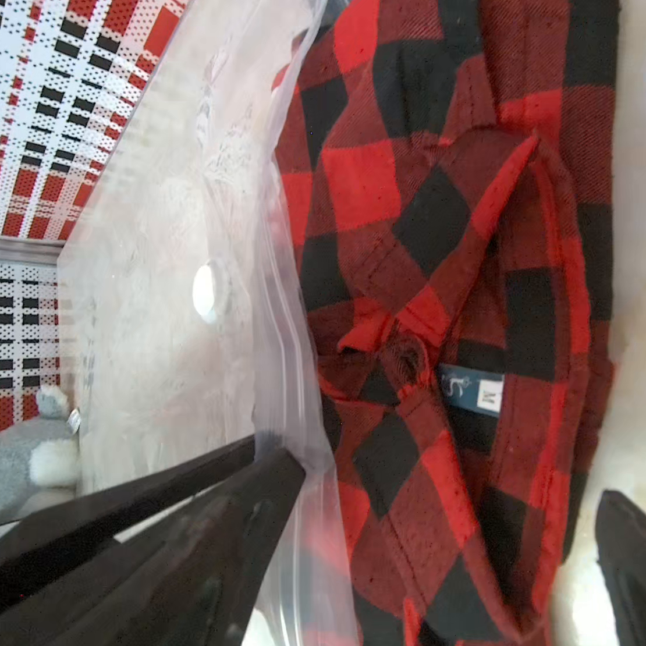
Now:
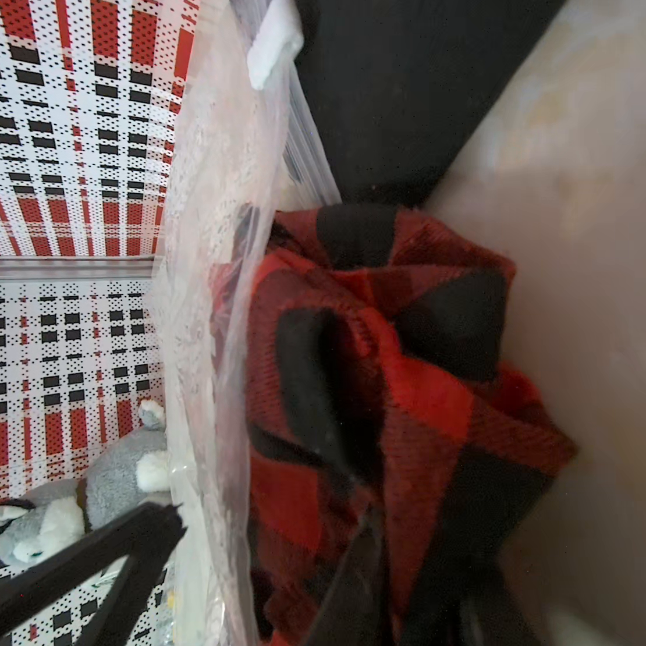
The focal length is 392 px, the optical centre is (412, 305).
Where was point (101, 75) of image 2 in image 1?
[67, 32]
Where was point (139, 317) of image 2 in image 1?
[33, 307]
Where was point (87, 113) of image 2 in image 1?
[36, 66]
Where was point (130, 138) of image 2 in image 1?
[75, 102]
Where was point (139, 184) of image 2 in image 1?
[68, 155]
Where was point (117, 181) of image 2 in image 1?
[45, 148]
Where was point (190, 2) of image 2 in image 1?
out of view
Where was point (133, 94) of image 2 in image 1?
[94, 58]
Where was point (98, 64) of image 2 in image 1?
[67, 21]
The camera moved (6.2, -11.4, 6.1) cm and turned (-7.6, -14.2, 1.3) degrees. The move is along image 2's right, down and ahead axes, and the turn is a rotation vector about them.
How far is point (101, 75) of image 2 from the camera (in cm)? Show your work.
Same point in image 1: (67, 32)
Lens distortion: small, but non-square pixels can throw off triangulation
Estimated depth ≈ 45.8 cm
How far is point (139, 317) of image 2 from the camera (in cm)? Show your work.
Same point in image 1: (33, 307)
Lens distortion: small
Without the rotation = (33, 307) rotated by (7.6, 14.2, -1.3) degrees = (185, 265)
Disparity in y = 265 - 317 = -52 px
Pixels from centre = 265 - 305 = -40 px
Depth = (focal length * move down - pixels from centre * move ahead) / disparity = (392 * (-11.4) - (-40) * 6.1) / (-52) = (-4468.8 - (-244)) / (-52) = -4224.8 / (-52) = 81.2 cm
